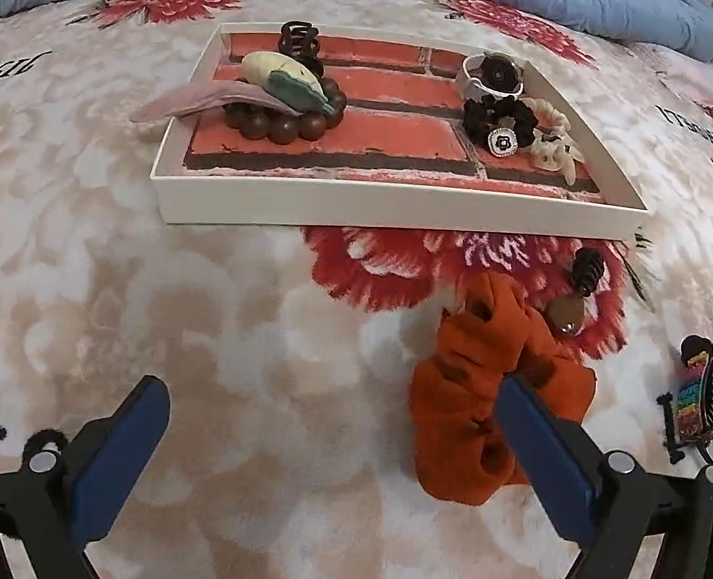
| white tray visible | Yes |
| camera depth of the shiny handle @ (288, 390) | Not in view |
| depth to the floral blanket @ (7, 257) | 169 mm |
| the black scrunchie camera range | 286 mm |
